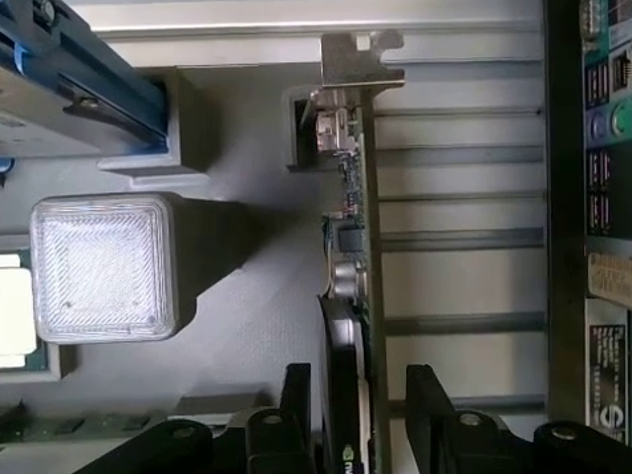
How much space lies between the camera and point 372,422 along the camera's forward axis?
167mm

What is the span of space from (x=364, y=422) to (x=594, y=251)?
0.401ft

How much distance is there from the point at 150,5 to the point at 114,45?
0.03m

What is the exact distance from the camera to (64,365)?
9.21 inches

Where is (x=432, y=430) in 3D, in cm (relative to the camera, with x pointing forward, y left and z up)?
(12.1, -2.7, -4.4)

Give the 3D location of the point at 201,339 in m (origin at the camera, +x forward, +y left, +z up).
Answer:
(0.239, 0.052, -0.046)

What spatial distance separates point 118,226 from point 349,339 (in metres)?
0.09

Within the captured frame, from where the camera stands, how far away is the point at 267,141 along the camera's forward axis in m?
0.23

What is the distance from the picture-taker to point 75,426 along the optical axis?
9.31 inches

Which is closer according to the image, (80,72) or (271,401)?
(80,72)

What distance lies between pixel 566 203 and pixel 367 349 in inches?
4.52

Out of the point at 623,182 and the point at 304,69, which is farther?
the point at 304,69

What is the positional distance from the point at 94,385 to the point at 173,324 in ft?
0.54

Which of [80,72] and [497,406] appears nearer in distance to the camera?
[80,72]

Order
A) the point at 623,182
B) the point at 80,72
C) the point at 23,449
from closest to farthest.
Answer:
the point at 80,72, the point at 623,182, the point at 23,449

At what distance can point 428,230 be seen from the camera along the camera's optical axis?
0.793 ft

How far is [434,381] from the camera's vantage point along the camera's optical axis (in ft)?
0.47

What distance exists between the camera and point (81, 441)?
0.23 metres

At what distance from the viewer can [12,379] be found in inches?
9.02

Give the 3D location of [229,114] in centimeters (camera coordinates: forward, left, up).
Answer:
(23.4, 3.9, 5.5)

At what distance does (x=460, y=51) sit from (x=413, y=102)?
32 millimetres

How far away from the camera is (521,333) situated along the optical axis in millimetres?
244

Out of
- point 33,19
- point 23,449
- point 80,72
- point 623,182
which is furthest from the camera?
point 23,449
